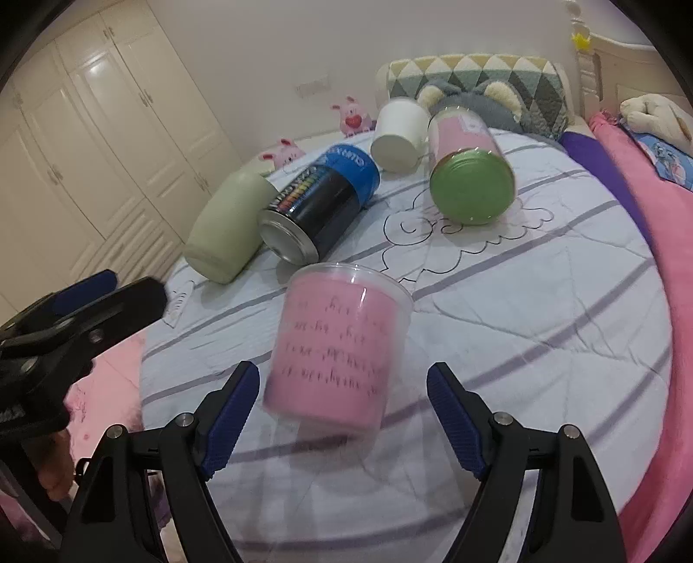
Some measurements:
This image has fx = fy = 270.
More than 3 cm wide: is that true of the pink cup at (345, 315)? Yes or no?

Yes

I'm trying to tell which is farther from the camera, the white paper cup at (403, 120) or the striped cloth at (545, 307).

The white paper cup

